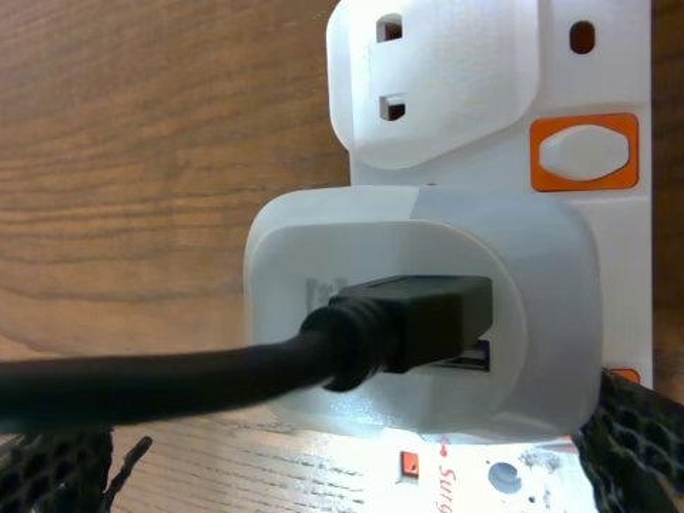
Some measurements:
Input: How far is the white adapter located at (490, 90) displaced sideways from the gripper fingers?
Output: 36 millimeters right
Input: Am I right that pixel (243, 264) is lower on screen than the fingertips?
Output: no
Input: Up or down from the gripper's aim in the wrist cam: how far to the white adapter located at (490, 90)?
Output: 62 millimeters up
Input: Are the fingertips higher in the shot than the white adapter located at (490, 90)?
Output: no
